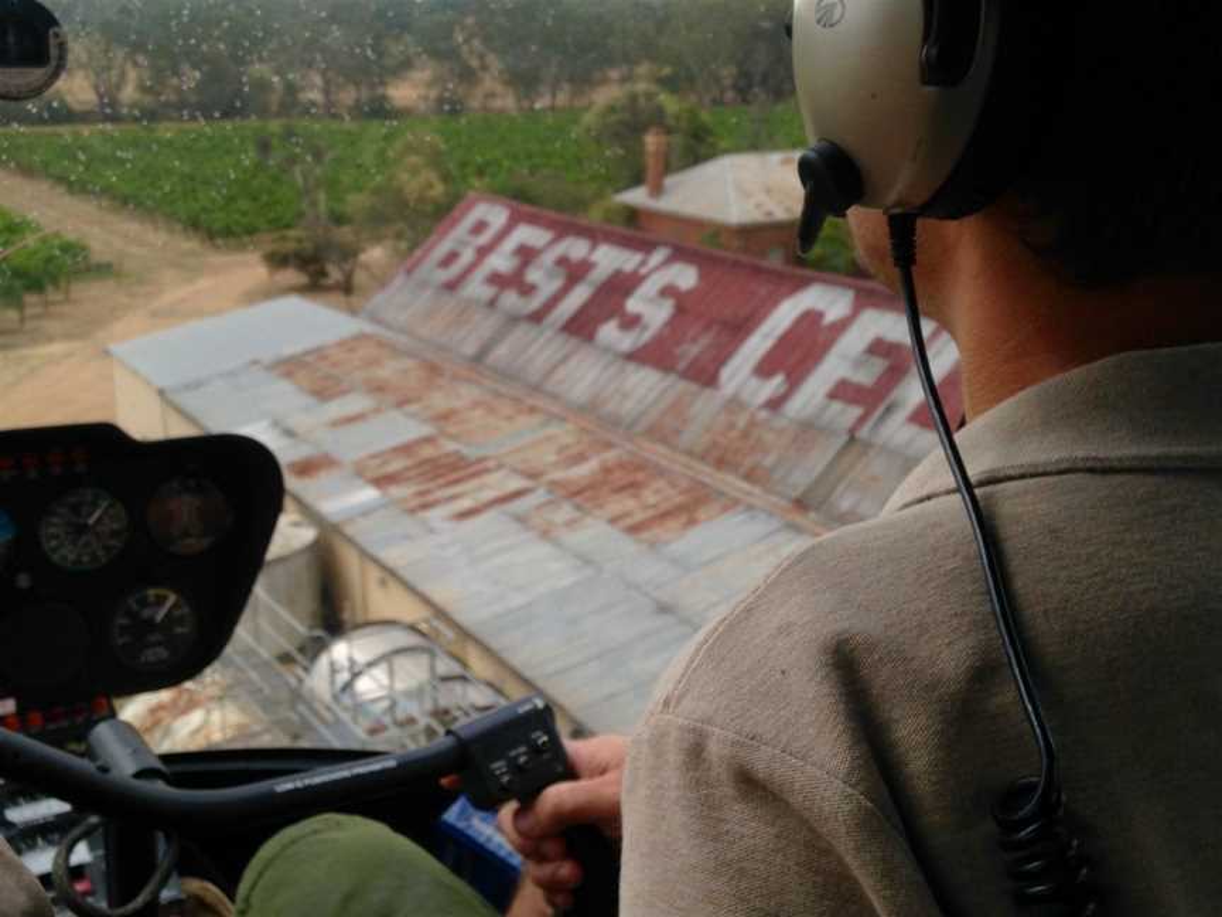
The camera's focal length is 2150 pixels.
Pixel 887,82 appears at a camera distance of 1.65 meters.
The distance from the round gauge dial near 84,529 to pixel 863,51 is 0.78 meters.
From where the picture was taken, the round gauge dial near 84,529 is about 1.86 meters away.
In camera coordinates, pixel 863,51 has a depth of 1.65 meters.
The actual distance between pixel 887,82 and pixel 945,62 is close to 0.05 meters.
